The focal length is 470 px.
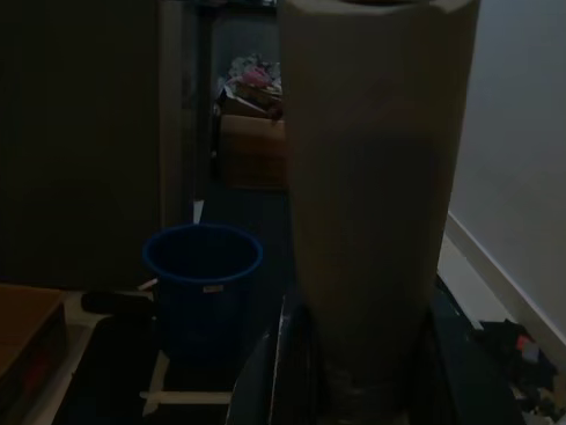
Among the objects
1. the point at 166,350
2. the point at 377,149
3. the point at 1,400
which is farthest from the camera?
the point at 166,350

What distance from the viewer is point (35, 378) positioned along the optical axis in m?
1.019

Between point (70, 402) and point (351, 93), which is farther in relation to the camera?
point (70, 402)

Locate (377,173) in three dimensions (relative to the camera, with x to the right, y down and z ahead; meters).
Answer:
(0.013, -0.005, 0.062)

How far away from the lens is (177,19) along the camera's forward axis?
1.096 m

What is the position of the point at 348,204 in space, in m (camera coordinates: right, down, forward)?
(0.009, -0.001, 0.065)

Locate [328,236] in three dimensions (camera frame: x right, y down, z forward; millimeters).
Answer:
(7, 4, 70)

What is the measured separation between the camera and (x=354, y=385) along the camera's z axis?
8.4 centimetres

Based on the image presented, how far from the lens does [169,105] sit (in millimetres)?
1165

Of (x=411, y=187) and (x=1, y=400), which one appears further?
(x=1, y=400)

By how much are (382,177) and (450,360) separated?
1.37 inches

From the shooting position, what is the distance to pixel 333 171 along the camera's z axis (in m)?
0.065

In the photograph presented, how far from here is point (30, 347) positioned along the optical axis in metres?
0.975

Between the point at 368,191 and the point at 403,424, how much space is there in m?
0.055

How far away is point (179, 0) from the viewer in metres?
1.102

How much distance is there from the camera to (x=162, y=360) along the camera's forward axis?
1157mm

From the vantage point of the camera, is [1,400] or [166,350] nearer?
[1,400]

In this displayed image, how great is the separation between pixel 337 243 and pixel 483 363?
3.4 cm

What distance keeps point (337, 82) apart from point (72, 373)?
121.0 cm

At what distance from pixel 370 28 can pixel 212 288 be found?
39.28 inches

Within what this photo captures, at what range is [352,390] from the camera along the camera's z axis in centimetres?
8.5

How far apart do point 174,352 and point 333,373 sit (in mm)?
1131

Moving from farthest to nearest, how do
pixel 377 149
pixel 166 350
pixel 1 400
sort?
pixel 166 350, pixel 1 400, pixel 377 149
